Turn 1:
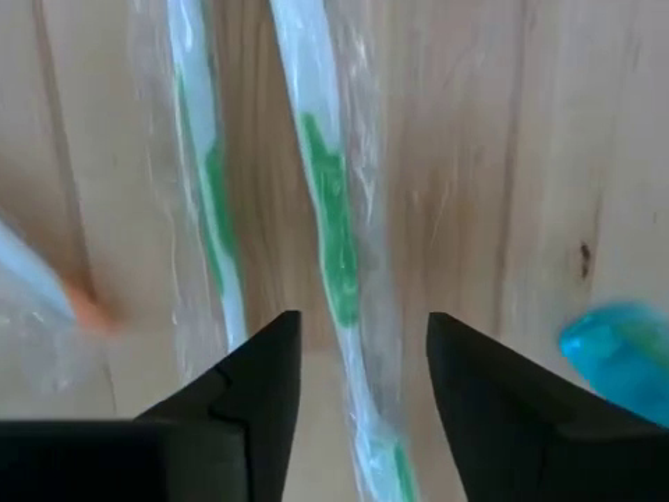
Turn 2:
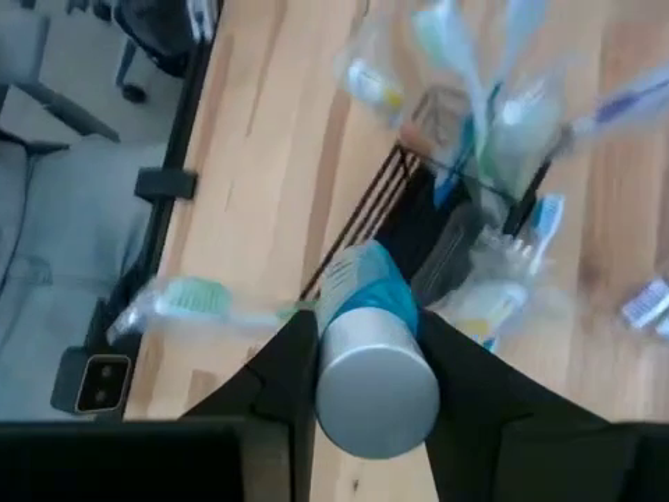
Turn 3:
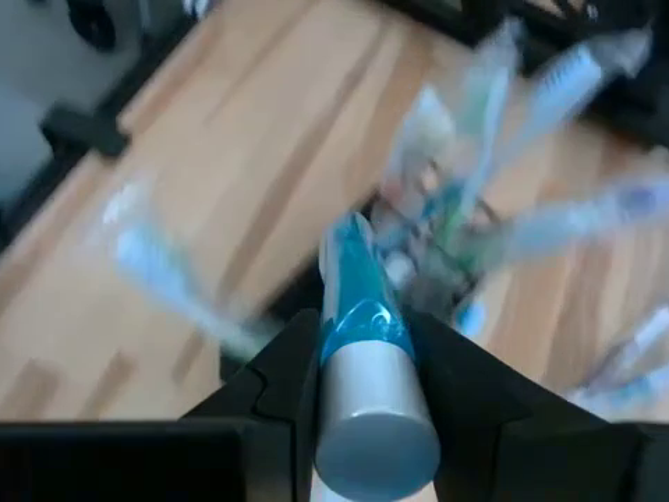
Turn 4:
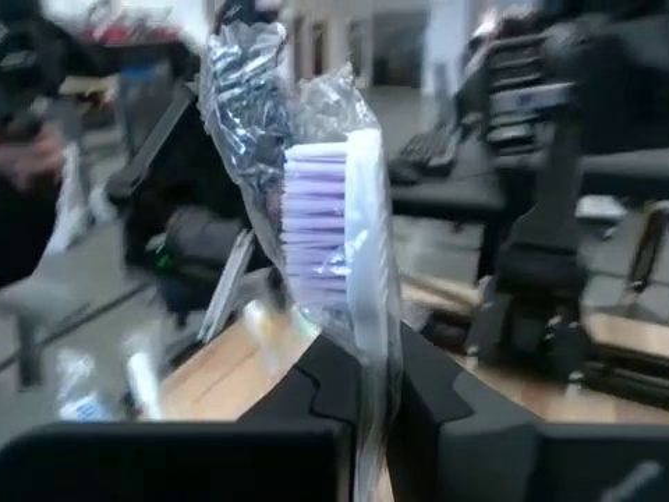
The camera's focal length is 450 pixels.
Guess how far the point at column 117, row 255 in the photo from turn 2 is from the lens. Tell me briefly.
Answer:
Close to 0.603 meters.
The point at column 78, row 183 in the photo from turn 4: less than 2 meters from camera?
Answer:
no
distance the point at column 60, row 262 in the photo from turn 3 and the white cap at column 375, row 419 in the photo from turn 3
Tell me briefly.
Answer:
Best guess: 0.283 meters.
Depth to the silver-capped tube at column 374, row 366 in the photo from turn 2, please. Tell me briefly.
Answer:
0.078 meters.
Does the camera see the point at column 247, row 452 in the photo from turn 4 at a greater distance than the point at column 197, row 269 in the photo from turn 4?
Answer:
no
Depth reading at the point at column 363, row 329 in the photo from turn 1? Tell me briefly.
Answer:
About 0.138 meters from the camera.
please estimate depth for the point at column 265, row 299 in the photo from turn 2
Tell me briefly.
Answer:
0.353 meters, roughly.
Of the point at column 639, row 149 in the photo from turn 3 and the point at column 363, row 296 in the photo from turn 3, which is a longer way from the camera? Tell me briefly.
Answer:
The point at column 639, row 149 in the photo from turn 3 is farther.
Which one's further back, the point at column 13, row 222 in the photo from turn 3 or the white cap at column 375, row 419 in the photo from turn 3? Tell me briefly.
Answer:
That would be the point at column 13, row 222 in the photo from turn 3.
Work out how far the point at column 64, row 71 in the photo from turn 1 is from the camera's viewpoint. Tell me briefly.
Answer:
About 0.116 meters.
